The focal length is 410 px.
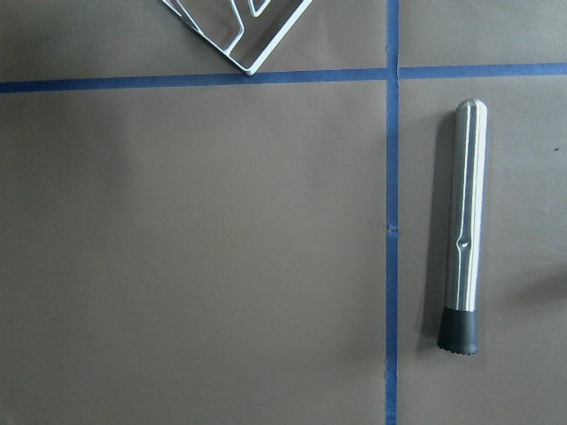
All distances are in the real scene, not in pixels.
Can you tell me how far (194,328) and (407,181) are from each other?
233 mm

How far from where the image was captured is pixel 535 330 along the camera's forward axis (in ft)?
1.169

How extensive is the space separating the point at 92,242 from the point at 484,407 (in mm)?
384

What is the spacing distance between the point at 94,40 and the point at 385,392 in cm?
41.3

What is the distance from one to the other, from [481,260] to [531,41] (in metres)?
0.190

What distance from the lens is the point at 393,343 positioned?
1.202ft

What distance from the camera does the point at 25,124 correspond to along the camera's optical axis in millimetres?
382

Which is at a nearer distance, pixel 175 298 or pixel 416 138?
pixel 416 138

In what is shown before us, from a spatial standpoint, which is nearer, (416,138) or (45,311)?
(416,138)

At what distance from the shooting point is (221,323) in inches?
14.85

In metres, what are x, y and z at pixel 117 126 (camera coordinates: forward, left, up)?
(0.376, 0.152, 0.081)

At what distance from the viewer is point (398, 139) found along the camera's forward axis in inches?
14.08

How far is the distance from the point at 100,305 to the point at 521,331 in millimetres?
379

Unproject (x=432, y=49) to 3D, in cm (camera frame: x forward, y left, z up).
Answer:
(35.2, -12.7, 14.2)

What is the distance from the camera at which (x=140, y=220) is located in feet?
1.242

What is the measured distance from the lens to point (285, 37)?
36.1 cm

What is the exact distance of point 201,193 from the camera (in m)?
0.373

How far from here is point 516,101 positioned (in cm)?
34.9

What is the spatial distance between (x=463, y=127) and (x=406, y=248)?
0.112 metres

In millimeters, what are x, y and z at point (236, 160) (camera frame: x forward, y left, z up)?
(369, 43, 49)
